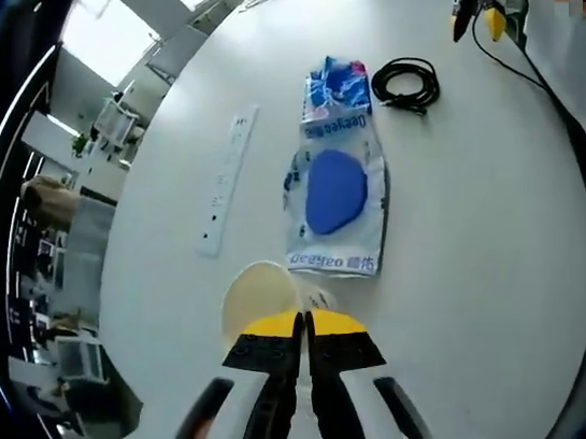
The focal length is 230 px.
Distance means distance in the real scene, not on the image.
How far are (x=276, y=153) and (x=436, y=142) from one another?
9.01 inches

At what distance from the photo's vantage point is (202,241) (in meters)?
0.35

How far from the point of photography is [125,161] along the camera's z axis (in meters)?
2.42

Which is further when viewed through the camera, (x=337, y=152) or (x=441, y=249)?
(x=337, y=152)

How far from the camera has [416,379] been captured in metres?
0.17

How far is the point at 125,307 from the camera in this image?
0.44 metres

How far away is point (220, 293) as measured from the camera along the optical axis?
12.12 inches

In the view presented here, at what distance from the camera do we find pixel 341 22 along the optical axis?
399 mm

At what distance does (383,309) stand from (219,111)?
1.648 ft

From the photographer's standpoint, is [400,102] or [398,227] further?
[400,102]

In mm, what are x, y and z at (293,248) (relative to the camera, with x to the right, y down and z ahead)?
(0, 33, 262)

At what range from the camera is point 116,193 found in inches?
87.11

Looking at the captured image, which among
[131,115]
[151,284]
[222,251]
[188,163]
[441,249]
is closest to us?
[441,249]

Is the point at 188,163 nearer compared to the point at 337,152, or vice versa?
the point at 337,152

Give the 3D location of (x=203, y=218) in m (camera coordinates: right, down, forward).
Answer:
(-0.153, 0.000, 0.370)

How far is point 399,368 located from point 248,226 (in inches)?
10.37

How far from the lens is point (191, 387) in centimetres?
28.3

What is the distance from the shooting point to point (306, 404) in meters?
0.17

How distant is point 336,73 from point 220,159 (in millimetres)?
255

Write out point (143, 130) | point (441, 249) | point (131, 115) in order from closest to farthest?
point (441, 249) → point (131, 115) → point (143, 130)

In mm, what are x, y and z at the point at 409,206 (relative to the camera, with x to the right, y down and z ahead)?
(127, -14, 227)

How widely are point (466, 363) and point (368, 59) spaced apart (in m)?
0.47

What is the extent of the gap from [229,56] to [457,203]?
755 millimetres
